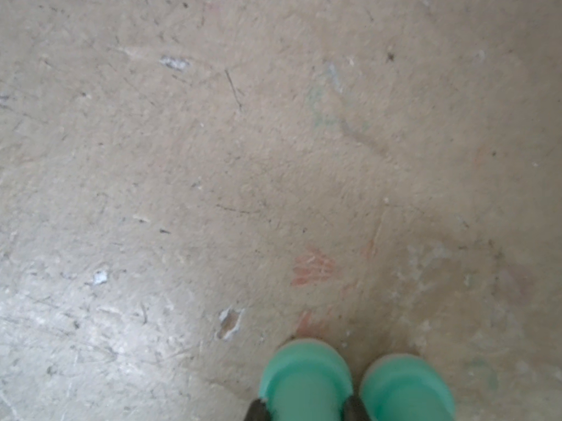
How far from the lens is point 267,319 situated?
111 millimetres

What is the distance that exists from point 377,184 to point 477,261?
0.127 ft

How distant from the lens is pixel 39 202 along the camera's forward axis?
106 millimetres

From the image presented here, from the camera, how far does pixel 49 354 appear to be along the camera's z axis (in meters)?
0.11

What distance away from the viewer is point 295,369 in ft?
0.33

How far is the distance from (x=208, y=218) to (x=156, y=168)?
0.063 ft

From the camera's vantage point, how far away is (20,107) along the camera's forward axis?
104mm

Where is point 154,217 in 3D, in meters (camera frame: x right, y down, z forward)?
(-0.035, 0.002, 0.107)

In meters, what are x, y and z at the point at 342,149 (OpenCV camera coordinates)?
(0.018, -0.016, 0.107)

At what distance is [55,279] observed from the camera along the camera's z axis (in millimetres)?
108

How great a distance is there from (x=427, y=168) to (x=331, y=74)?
0.04m

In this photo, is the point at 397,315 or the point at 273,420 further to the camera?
the point at 397,315

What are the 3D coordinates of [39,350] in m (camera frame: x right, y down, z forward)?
(-0.068, 0.037, 0.110)

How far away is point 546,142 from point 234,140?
9.3 centimetres

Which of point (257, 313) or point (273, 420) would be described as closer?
point (273, 420)

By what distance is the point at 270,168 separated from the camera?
107 millimetres

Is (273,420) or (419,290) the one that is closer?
(273,420)

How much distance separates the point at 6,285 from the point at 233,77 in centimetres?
8.3

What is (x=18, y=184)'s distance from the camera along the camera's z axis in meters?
0.11

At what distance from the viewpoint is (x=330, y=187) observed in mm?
108
